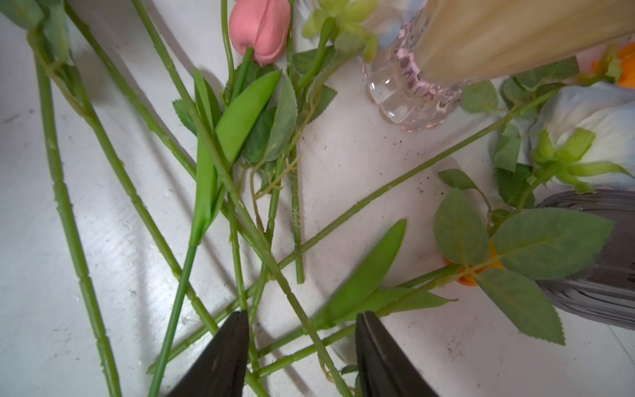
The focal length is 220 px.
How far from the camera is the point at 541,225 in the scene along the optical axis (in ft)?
0.488

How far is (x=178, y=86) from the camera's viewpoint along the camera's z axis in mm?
145

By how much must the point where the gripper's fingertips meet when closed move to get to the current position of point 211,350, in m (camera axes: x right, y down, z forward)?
(-0.032, -0.004, -0.021)

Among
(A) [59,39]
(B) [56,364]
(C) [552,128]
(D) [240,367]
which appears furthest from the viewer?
(C) [552,128]

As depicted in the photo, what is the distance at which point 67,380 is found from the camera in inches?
5.72

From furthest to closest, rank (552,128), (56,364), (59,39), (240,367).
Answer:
1. (552,128)
2. (56,364)
3. (59,39)
4. (240,367)

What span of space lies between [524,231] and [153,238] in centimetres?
25.5

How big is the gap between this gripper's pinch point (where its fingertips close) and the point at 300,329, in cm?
8.8

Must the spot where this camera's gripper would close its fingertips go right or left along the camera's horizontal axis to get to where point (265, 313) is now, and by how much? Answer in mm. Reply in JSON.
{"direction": "left", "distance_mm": 32}

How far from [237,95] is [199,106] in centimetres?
2.6

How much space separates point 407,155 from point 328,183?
0.246 feet

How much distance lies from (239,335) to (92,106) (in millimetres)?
172

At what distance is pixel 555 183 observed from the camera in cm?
21.4

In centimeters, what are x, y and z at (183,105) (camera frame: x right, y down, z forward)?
(-8.4, -5.9, 15.1)

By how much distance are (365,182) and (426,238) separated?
7.3cm

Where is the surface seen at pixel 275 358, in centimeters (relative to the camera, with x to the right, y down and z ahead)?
(-2.4, 11.4, 16.9)

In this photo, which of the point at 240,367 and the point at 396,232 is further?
the point at 396,232

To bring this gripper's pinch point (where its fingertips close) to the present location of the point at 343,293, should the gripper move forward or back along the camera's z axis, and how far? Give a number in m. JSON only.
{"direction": "forward", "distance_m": 0.077}

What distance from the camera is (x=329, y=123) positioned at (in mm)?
180

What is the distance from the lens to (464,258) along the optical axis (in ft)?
0.517

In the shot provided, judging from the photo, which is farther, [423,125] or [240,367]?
[423,125]

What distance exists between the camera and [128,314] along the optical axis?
15.2cm

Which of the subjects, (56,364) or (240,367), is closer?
(240,367)

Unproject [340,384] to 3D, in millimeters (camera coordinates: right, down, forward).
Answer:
(23, 117, 150)

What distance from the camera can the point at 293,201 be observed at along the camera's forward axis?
17.0 centimetres

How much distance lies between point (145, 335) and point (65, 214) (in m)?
0.091

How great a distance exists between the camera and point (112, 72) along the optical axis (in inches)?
5.83
